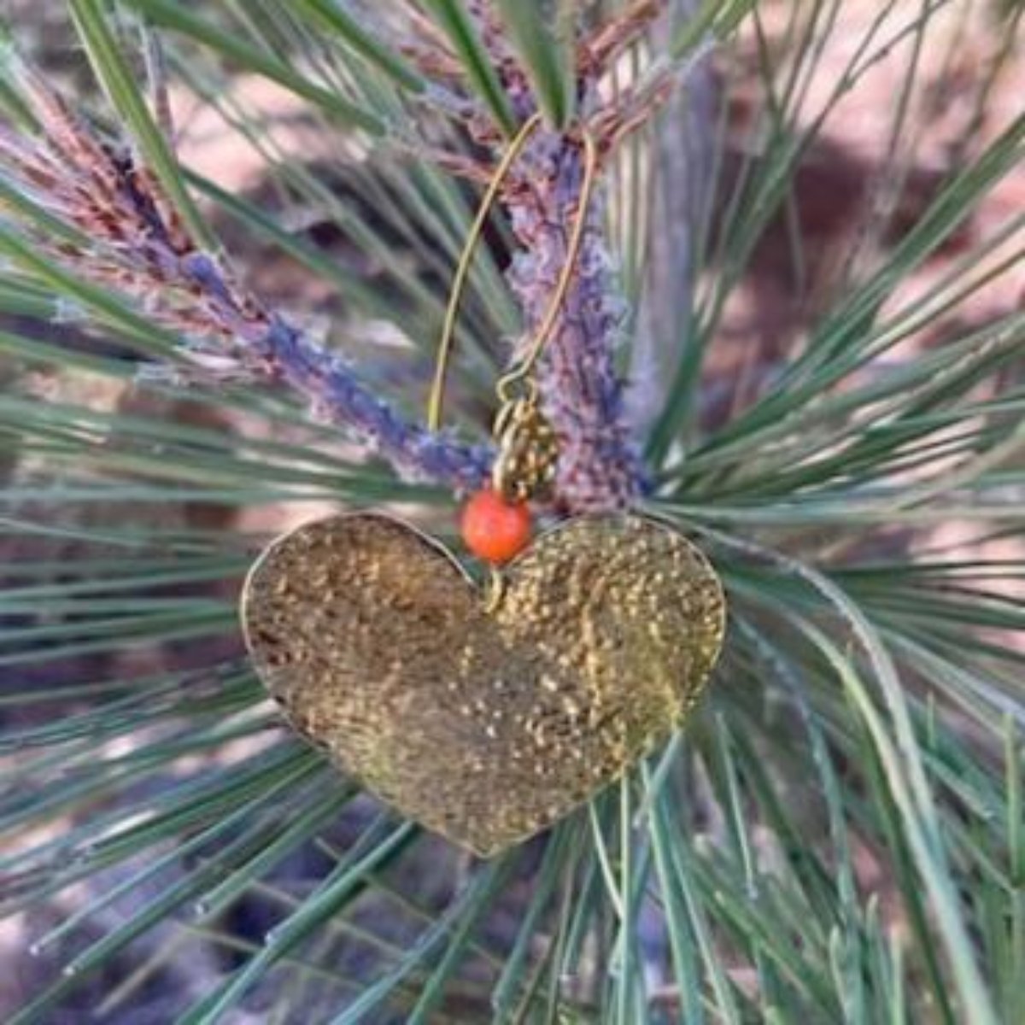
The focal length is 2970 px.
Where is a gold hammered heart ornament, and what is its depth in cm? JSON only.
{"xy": [480, 665], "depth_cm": 25.3}
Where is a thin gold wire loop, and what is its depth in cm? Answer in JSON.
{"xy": [465, 268], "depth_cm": 25.0}
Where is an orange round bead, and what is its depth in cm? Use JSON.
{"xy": [494, 527], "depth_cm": 26.0}
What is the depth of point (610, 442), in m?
0.279
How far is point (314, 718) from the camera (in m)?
0.258
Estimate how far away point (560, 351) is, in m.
0.262
